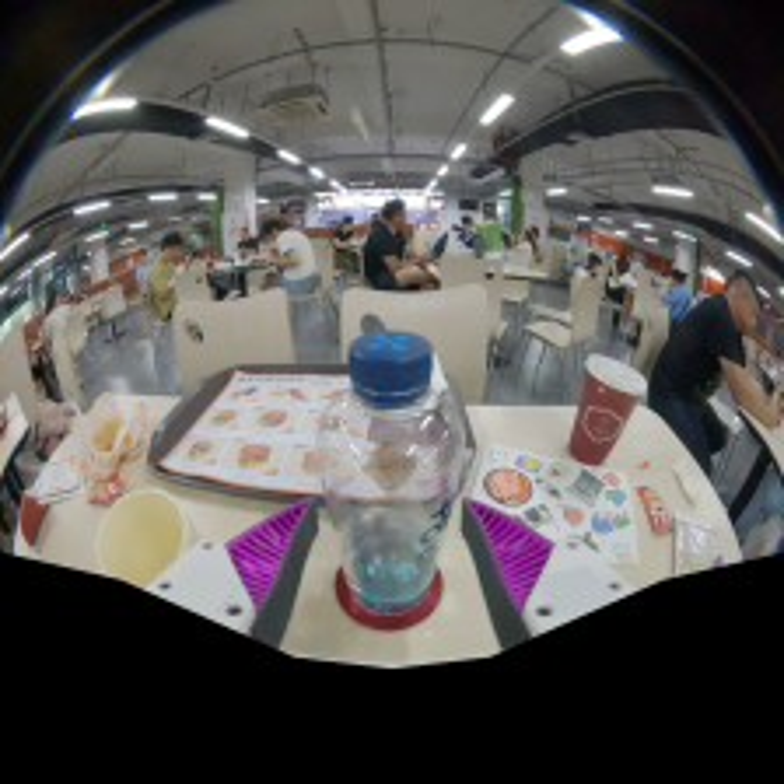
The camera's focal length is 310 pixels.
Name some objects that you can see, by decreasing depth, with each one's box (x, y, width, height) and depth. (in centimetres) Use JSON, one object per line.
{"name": "beige chair", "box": [175, 270, 39, 34], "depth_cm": 171.5}
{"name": "beige chair", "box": [525, 276, 77, 116], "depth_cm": 157.1}
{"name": "beige chair", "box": [172, 290, 122, 102], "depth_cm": 66.2}
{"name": "beige chair", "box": [340, 284, 146, 122], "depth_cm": 66.0}
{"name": "brown serving tray", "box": [147, 364, 329, 140], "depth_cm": 39.1}
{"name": "sticker sheet", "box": [161, 371, 189, 123], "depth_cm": 37.7}
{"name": "sticker sheet", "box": [472, 444, 165, 120], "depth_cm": 28.4}
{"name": "red paper cup", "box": [570, 357, 78, 109], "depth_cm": 26.9}
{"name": "red coaster", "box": [336, 567, 108, 63], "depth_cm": 18.5}

